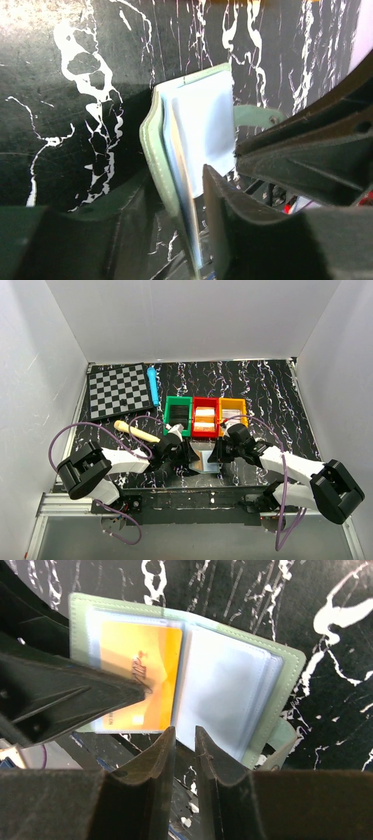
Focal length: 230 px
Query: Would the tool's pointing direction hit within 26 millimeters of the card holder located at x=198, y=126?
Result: Yes.
